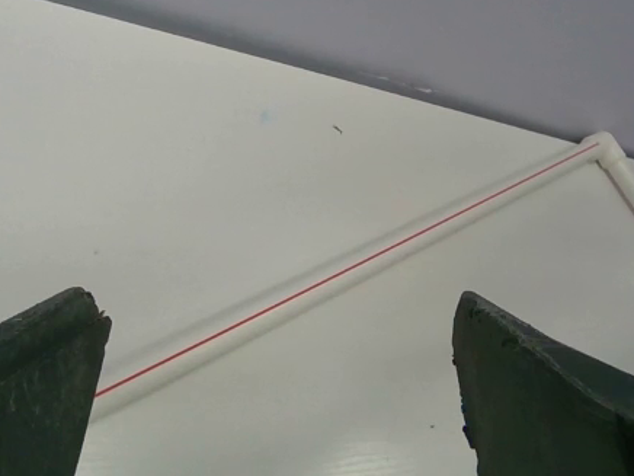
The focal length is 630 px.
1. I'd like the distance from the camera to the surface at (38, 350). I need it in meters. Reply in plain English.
The surface at (38, 350) lies at roughly 0.111 m from the camera.
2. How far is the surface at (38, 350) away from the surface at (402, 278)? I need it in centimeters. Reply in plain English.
The distance separating the surface at (38, 350) and the surface at (402, 278) is roughly 51.8 cm.
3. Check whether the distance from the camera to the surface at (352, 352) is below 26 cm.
Nope.
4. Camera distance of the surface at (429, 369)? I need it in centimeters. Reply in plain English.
Along the camera's viewing axis, the surface at (429, 369) is 57.8 cm out.
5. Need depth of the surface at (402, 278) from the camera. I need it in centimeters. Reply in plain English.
Relative to the camera, the surface at (402, 278) sits at a depth of 61.2 cm.
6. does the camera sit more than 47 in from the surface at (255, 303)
Nope.
